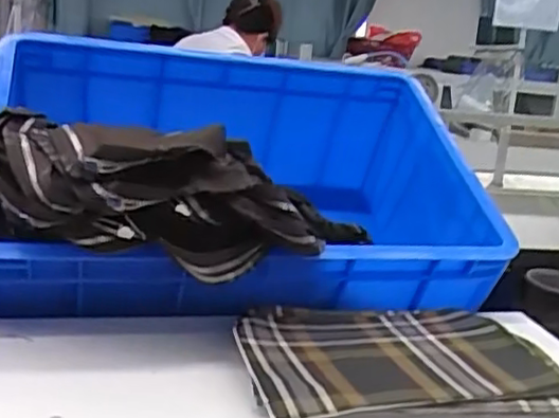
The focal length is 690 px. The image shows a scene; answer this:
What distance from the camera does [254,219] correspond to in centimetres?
57.5

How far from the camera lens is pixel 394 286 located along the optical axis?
691mm

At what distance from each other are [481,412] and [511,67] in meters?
2.035

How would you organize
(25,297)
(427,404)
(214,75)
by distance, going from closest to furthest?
1. (427,404)
2. (25,297)
3. (214,75)

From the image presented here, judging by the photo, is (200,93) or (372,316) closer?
(372,316)

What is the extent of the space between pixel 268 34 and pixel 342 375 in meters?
1.964

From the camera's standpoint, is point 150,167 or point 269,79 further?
point 269,79

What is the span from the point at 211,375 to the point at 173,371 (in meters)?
0.031

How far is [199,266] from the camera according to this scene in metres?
0.548

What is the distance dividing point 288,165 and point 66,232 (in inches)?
20.77

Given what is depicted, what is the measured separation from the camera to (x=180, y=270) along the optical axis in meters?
0.614

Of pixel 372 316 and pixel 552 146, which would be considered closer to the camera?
pixel 372 316

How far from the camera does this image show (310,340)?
0.592 meters

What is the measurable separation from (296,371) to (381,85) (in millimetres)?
497

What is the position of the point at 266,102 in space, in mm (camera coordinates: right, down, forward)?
(-18, -143, 926)

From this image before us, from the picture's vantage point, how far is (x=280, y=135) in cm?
99.5

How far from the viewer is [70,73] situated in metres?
0.864

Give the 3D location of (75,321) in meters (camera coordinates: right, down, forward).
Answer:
(-0.184, 0.101, 0.627)

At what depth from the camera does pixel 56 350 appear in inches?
22.28

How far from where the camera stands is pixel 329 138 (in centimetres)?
100.2

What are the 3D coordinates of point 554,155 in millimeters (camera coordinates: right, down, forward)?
(448, -88, 1117)

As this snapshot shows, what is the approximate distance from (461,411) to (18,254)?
374mm

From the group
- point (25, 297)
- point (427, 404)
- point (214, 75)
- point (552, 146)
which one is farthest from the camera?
point (552, 146)
